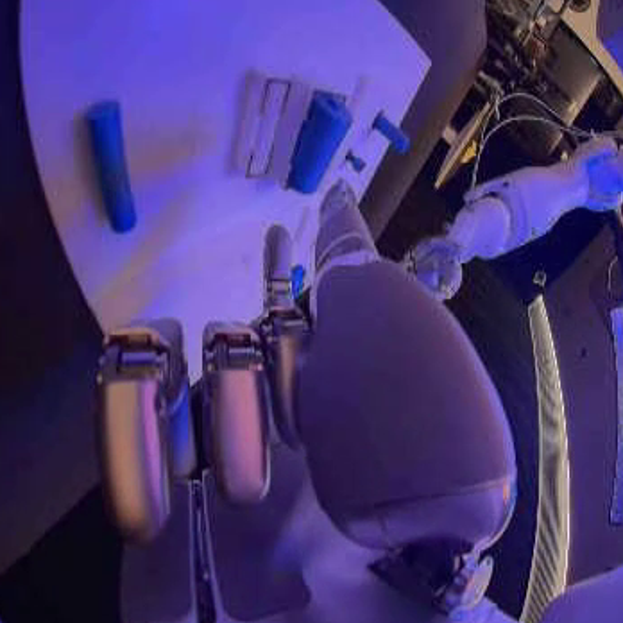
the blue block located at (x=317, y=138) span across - 2.8 centimetres.
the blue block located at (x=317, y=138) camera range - 14.8 centimetres.
